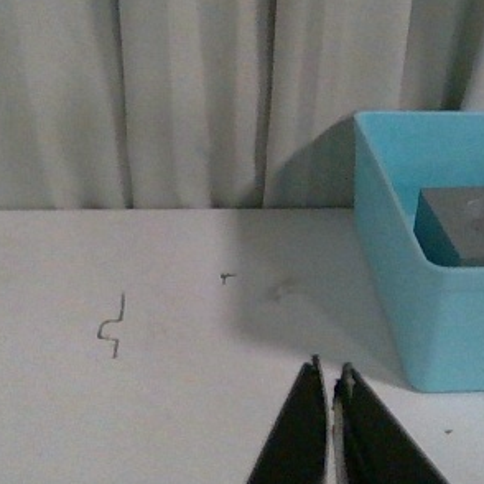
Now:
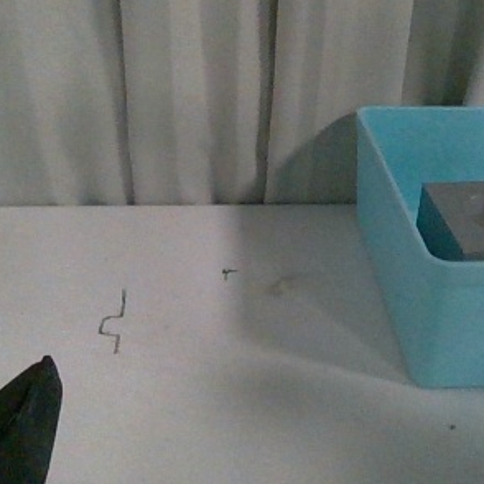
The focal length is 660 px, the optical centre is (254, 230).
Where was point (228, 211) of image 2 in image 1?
[226, 215]
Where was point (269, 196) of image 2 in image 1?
[267, 200]
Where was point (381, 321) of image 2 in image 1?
[378, 326]
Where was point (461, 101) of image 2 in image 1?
[459, 104]
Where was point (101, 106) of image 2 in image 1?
[100, 110]
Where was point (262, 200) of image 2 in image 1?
[261, 204]
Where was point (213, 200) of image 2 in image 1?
[211, 203]
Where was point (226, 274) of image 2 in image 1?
[224, 278]
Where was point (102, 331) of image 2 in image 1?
[101, 336]
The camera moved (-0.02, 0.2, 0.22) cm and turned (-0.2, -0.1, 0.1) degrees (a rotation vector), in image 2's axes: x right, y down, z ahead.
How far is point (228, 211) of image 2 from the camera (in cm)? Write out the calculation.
Match in image 1: (226, 215)
Lens distortion: small
Corrected for the turn = (226, 215) rotated by (0.2, 0.1, -0.1) degrees = (227, 213)
Parallax in y = 213 − 211 = 2 px, too small to triangulate
Depth ≈ 60.8 cm
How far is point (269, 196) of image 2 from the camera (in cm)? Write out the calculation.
Match in image 1: (267, 200)
Lens distortion: small
Corrected for the turn = (267, 200) rotated by (0.2, 0.1, -0.1) degrees = (268, 198)
Parallax in y = 198 − 196 = 2 px, too small to triangulate
Depth ≈ 61.4 cm
